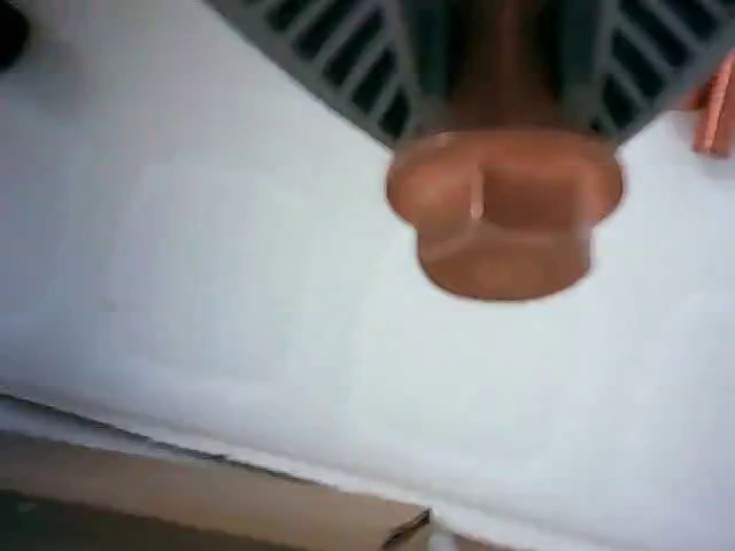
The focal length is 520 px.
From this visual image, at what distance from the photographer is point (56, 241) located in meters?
0.227

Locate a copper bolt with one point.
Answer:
(505, 212)

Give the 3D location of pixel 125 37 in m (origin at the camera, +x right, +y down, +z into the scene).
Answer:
(-0.097, -0.098, 0.222)

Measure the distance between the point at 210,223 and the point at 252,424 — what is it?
96 mm

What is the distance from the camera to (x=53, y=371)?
23.2 cm

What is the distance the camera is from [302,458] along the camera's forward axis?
0.251 metres

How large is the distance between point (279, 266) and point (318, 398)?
6.6 centimetres

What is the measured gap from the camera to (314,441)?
0.252 metres

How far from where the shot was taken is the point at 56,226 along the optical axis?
22.6 centimetres

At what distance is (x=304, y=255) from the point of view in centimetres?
24.3

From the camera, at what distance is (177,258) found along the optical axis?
0.235 metres

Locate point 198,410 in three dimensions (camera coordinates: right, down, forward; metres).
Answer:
(-0.073, 0.066, 0.243)

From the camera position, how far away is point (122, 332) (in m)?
0.234

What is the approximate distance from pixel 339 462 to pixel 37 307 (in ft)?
0.505

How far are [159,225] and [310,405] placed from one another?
0.109 m
